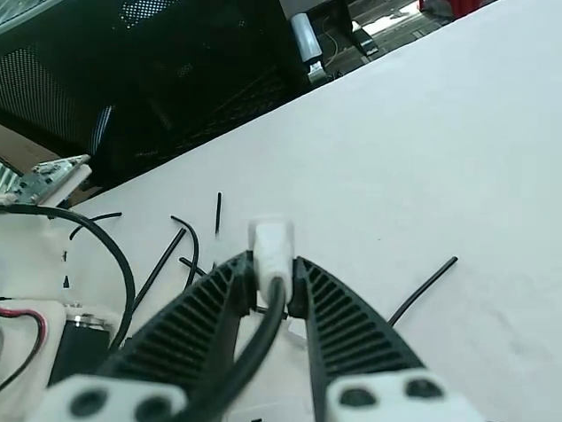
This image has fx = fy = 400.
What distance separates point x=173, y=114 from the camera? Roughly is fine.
Estimated at 27 inches.
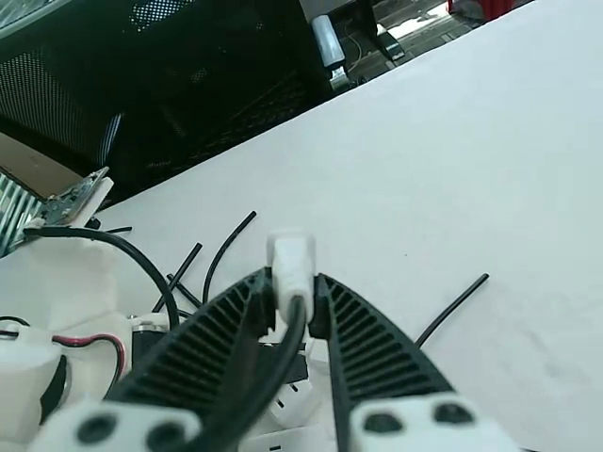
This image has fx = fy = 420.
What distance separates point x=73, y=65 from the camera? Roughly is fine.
Estimated at 21 inches.
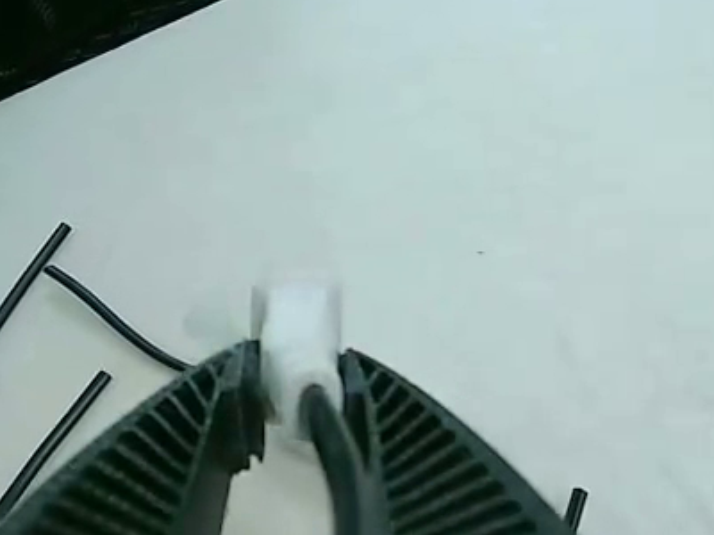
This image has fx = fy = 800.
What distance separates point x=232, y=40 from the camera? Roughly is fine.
Estimated at 16 inches.
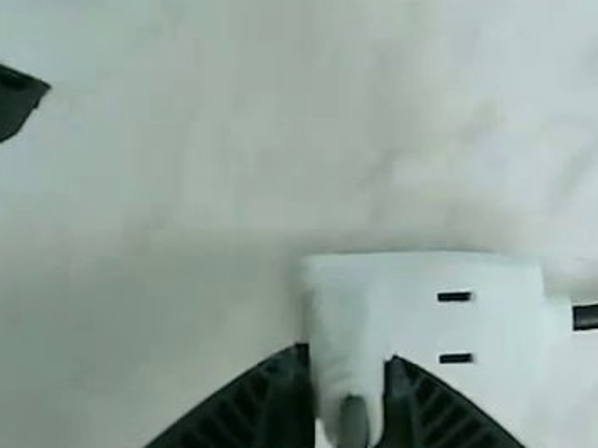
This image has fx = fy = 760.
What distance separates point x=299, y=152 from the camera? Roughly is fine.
Estimated at 6 inches.
